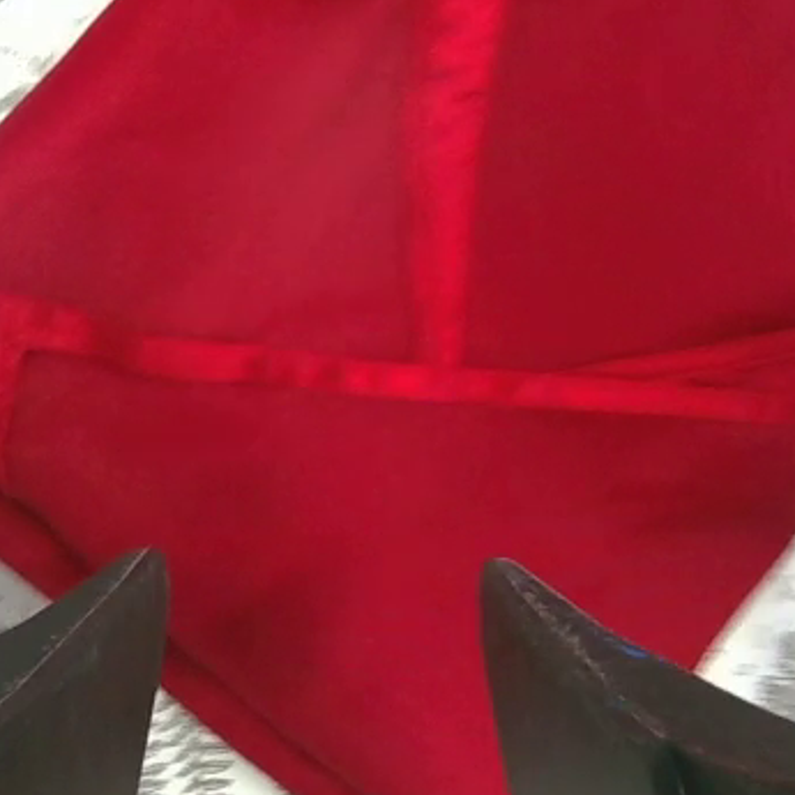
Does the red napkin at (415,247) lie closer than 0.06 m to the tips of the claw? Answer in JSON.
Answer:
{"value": false}
